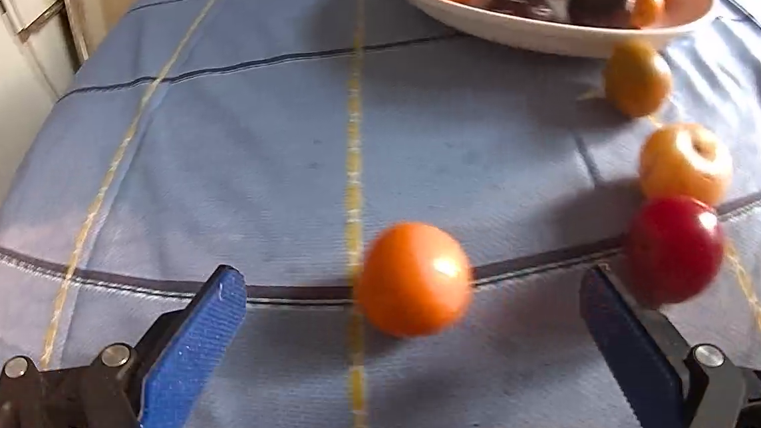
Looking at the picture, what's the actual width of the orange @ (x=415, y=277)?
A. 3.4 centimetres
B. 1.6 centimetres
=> A
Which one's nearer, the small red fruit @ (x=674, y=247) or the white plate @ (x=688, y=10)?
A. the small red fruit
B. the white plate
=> A
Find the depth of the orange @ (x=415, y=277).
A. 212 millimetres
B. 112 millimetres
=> B
